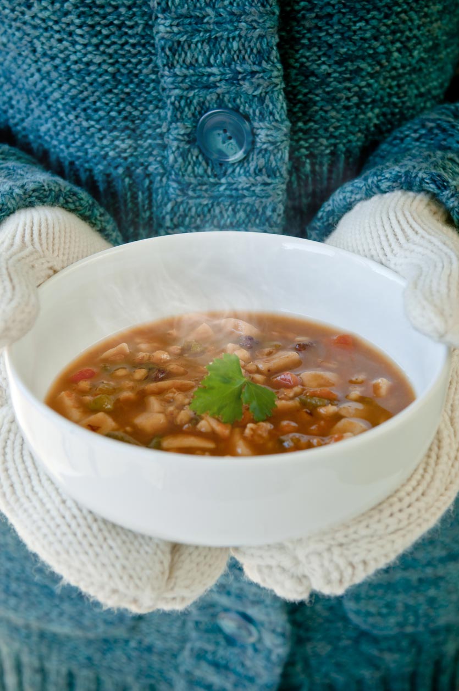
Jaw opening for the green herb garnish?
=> 3.0 cm
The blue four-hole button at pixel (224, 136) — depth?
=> 49.0 cm
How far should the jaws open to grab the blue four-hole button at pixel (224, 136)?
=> 2.6 cm
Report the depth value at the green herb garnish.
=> 39.4 cm
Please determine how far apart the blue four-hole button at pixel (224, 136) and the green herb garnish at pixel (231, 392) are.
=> 15.1 cm
